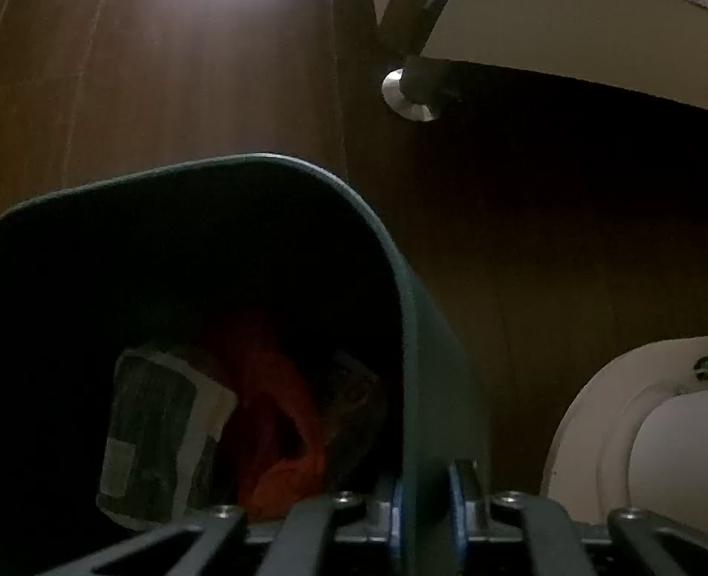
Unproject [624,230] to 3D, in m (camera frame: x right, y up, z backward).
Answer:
(0.310, 0.073, -0.585)

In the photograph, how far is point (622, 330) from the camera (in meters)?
0.547

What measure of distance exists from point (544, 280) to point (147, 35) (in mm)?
523

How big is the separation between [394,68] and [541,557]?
59.8cm

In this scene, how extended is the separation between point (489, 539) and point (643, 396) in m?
0.520

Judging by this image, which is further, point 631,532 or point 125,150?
point 125,150

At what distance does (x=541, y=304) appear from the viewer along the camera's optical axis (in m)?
0.539

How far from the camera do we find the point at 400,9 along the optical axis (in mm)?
387

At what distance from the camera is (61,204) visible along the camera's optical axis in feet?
0.558

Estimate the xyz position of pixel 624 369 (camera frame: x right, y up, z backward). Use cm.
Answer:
(28.5, -8.3, -53.2)

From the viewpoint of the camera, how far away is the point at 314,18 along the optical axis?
0.600m

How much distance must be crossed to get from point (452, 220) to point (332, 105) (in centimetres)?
17.6

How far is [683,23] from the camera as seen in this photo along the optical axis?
349 millimetres

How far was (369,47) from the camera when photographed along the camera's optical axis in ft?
1.963

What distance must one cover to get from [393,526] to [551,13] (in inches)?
15.18

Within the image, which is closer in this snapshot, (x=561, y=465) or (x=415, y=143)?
(x=561, y=465)

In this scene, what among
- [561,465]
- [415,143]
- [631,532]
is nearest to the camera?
[631,532]

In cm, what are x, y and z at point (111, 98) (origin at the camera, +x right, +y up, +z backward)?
(-26.4, 20.6, -53.2)

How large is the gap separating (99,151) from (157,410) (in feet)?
1.273

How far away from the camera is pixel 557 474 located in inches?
19.04

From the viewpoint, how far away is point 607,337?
0.541 meters

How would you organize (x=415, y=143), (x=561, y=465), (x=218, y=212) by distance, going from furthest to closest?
(x=415, y=143) > (x=561, y=465) > (x=218, y=212)
